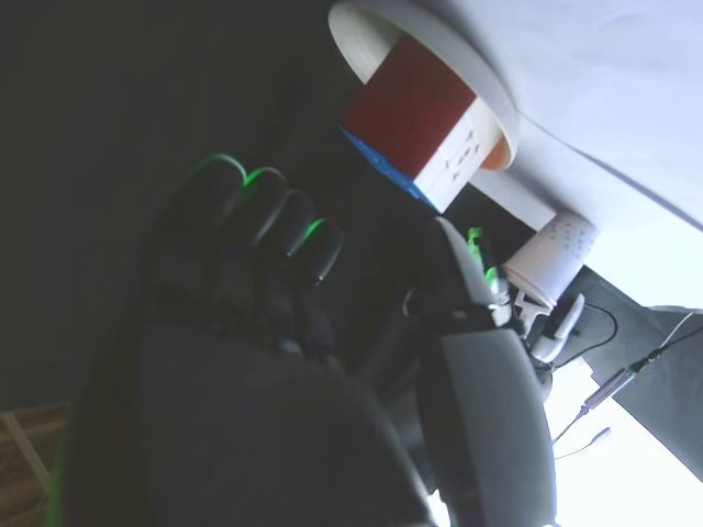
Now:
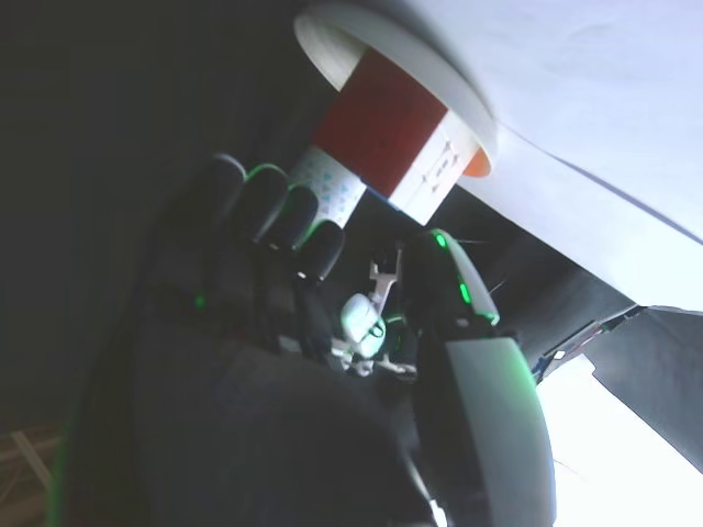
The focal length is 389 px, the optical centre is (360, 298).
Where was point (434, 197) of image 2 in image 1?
[454, 184]
